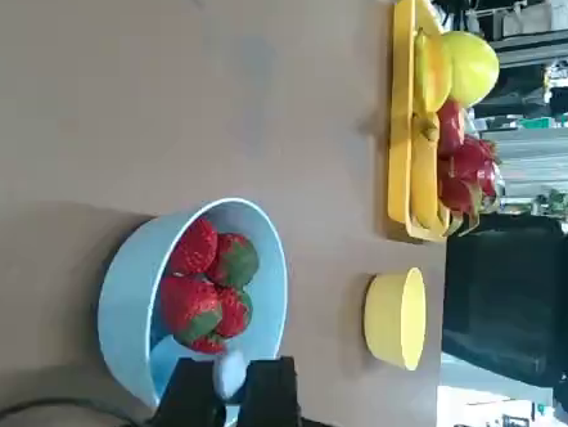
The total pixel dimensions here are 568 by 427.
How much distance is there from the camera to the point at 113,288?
0.729ft

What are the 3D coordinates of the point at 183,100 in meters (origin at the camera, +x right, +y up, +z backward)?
(-0.060, 0.066, -0.293)

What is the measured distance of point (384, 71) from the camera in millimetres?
629

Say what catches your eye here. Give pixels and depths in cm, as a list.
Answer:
- scoop (231, 371): 13.5 cm

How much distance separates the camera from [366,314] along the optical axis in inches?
21.97

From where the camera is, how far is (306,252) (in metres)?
0.44

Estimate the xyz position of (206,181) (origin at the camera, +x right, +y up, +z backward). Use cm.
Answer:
(-4.9, 2.0, -31.3)

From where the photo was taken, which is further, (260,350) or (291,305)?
(291,305)

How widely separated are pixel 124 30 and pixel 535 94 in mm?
5626

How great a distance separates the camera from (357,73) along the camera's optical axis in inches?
21.58

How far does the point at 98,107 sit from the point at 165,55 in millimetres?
61

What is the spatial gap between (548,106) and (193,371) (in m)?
6.36

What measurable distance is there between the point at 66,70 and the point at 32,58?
17 mm

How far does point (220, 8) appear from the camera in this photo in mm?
326

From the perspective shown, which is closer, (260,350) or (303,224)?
(260,350)

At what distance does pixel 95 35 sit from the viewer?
0.24 m

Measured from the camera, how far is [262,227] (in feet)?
0.93

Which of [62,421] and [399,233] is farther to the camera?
[399,233]
